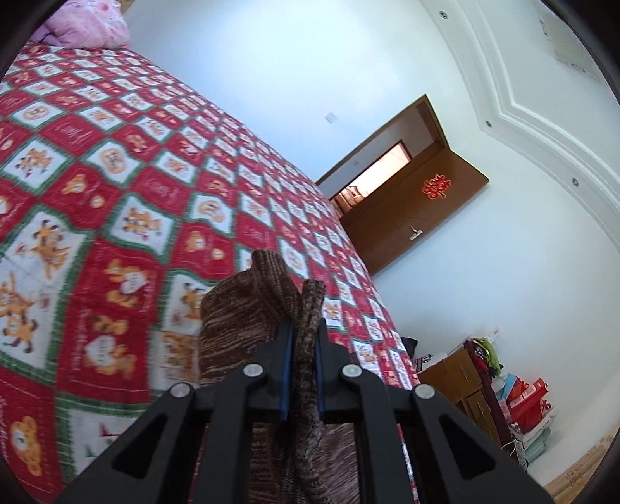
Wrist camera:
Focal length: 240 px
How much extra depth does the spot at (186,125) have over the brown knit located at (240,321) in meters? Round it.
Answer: About 0.3 m further away.
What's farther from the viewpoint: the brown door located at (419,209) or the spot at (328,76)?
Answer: That's the brown door located at (419,209).
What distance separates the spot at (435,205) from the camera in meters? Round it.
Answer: 2.1 m or so.
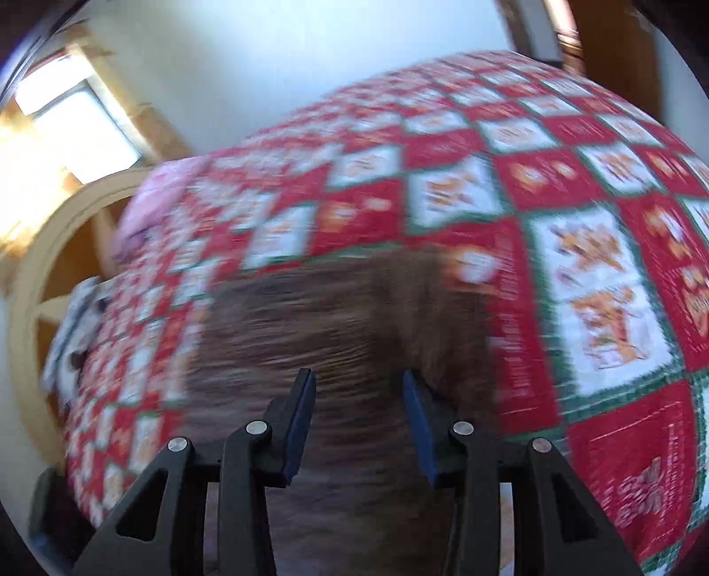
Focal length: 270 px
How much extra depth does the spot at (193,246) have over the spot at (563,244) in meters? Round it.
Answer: About 0.3 m further away.
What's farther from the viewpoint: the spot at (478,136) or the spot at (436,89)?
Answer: That's the spot at (436,89).
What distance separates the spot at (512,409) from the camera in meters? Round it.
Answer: 0.1 m or so.
